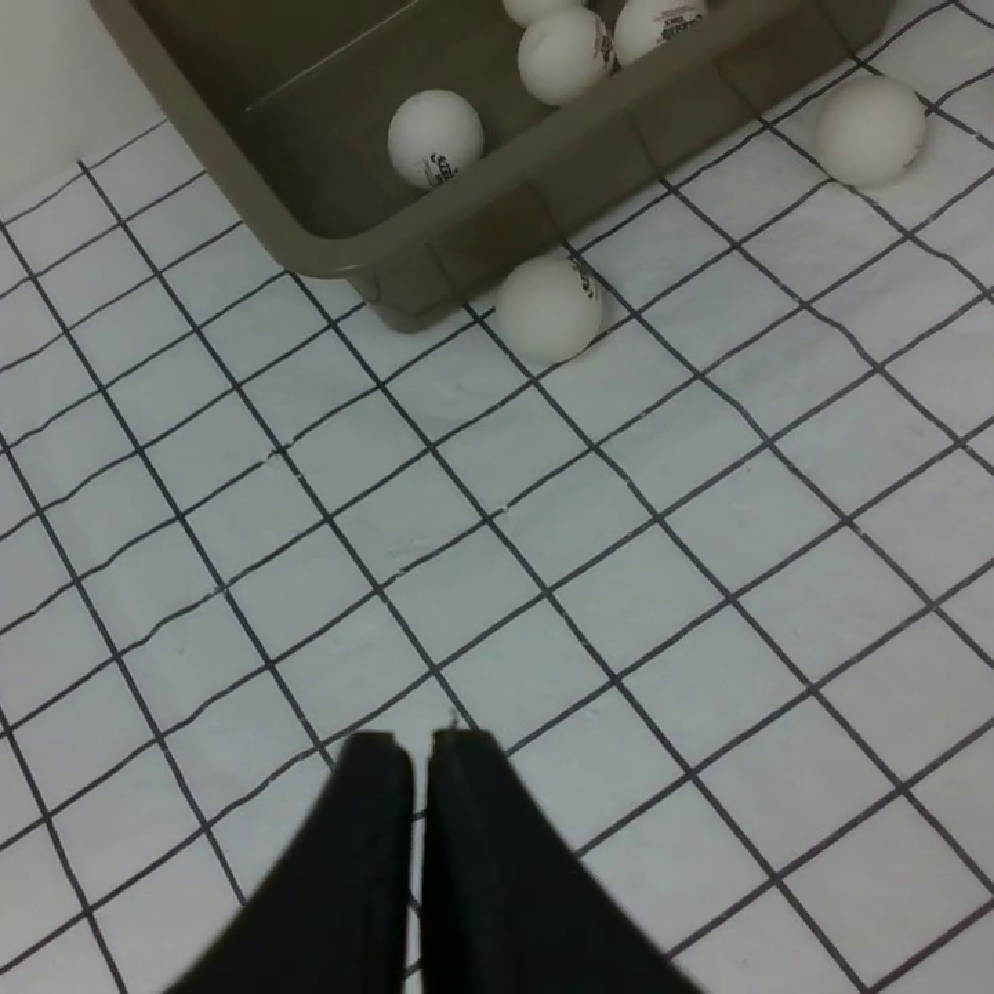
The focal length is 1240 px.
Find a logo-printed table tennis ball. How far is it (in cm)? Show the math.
Location: (435, 126)
Edge pixels: (392, 162), (474, 109)
Span in pixels = sqrt((474 - 392)**2 + (162 - 109)**2) = 98 px
Real span ~ 4.0 cm
Distance from the camera = focal length * real span / span in pixels = 1240 * 4.0 / 98 = 50.6 cm
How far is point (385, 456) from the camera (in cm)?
47.8
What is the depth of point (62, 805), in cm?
44.0
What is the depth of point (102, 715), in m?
0.454
